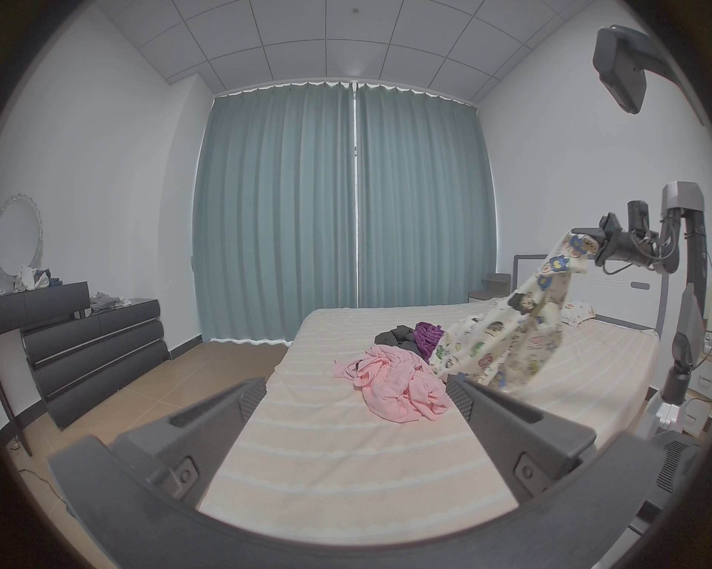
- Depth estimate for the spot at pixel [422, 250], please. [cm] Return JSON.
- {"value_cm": 181.1}
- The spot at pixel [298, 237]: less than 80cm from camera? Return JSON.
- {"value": false}
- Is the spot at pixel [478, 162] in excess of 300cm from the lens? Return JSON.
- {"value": false}
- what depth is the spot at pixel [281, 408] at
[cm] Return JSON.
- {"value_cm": 41.5}
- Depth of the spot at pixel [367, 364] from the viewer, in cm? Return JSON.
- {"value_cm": 53.6}
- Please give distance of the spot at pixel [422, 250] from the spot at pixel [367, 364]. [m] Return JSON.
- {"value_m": 1.533}
